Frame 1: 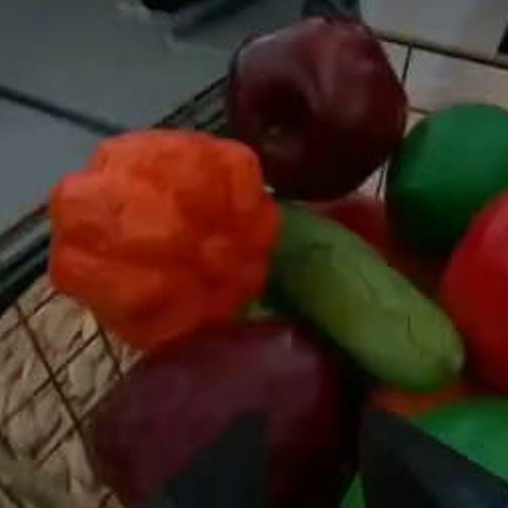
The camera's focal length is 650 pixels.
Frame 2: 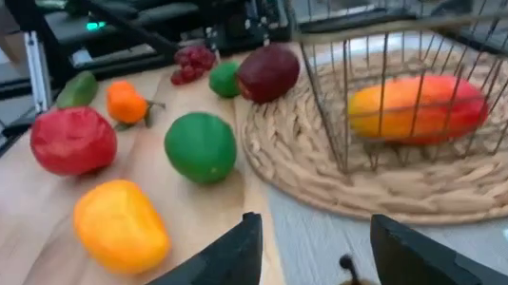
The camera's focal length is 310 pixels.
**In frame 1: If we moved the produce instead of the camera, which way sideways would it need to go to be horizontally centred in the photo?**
right

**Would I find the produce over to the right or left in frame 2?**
left

